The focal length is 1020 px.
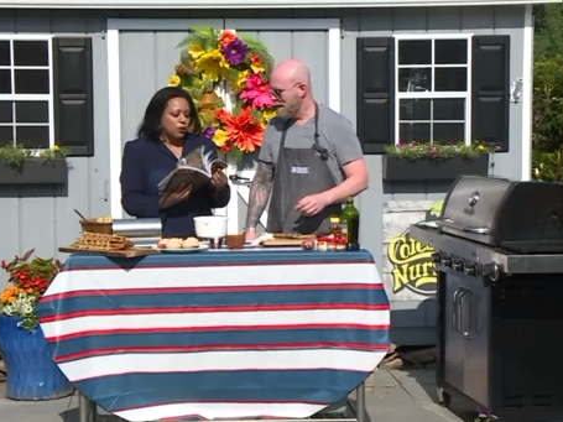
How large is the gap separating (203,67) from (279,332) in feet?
8.50

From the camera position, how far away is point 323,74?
22.3ft

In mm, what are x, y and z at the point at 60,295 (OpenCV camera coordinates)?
(-956, 363, 4369)

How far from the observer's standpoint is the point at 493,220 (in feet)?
16.0

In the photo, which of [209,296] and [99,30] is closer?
[209,296]

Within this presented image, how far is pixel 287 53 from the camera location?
267 inches

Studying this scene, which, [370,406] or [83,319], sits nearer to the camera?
[83,319]

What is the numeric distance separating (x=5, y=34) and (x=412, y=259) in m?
3.09

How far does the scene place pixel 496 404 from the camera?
4.98 metres

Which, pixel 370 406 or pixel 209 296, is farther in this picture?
pixel 370 406

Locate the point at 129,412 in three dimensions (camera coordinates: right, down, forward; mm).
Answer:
(-667, 884, 4445)

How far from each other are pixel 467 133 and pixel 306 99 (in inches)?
87.6

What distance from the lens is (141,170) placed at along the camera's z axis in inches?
199

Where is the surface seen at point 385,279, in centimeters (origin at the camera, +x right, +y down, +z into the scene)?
(70, 46, 693)

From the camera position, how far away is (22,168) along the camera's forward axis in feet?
21.2

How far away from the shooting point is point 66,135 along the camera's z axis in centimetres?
660

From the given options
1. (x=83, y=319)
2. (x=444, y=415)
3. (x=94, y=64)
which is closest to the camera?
(x=83, y=319)

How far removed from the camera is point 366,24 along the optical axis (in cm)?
682

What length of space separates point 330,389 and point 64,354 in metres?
1.18

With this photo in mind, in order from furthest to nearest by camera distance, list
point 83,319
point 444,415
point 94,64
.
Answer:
point 94,64 > point 444,415 > point 83,319

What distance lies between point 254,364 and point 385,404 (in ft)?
5.33

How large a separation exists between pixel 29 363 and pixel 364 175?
2350 mm

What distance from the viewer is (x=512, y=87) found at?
697cm
